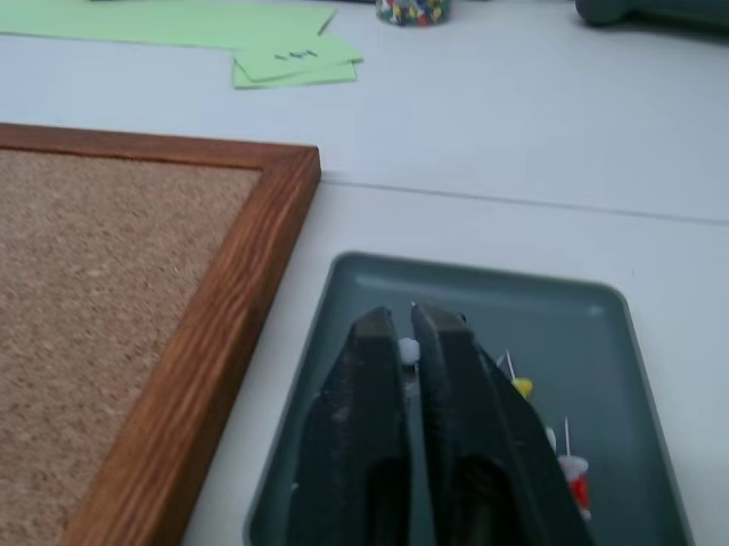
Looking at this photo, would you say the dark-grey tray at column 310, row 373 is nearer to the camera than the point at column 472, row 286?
Yes.
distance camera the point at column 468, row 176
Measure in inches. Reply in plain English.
The camera sees the point at column 468, row 176 at a depth of 8.4 in.
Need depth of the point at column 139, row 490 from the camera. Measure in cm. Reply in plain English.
In this image, the depth of the point at column 139, row 490 is roughly 9.7 cm.
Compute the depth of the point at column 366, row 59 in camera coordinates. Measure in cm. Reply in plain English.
From where the picture was taken, the point at column 366, row 59 is about 31.0 cm away.
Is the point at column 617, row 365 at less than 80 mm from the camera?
No.
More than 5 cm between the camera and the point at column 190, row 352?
Yes.
